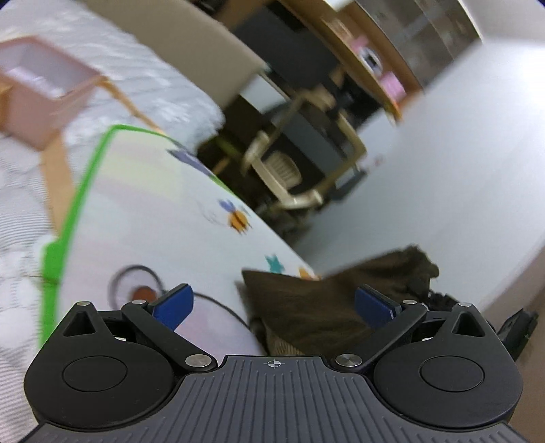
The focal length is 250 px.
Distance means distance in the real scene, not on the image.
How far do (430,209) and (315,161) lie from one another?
0.701 meters

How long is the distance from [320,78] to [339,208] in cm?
91.6

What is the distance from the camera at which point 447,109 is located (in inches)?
50.80

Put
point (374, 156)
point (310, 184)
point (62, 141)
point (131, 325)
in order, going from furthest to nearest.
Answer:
point (374, 156)
point (310, 184)
point (62, 141)
point (131, 325)

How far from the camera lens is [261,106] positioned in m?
1.311

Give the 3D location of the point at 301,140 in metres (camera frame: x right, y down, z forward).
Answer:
(0.157, -0.497, 1.414)

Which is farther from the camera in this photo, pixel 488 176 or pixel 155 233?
pixel 488 176

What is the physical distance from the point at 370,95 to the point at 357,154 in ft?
0.955

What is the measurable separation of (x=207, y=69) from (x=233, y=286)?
1204 mm

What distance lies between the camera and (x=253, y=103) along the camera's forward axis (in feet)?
4.279

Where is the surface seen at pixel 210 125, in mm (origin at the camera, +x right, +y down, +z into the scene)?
(-226, -361, 843)

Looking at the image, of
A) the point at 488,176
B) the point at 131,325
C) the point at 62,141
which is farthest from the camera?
the point at 488,176

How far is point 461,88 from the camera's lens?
125.1 centimetres

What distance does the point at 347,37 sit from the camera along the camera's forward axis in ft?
4.793

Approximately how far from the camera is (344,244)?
56.16 inches

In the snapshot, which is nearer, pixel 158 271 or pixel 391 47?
pixel 158 271

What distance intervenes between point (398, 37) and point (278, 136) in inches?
56.10

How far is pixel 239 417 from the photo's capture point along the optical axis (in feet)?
0.138

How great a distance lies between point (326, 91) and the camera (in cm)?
160.3

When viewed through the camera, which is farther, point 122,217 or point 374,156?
point 374,156

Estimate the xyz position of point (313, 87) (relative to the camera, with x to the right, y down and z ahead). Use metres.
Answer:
(0.273, -0.956, 1.558)

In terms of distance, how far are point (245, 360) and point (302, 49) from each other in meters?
1.850

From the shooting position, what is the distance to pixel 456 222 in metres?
0.917
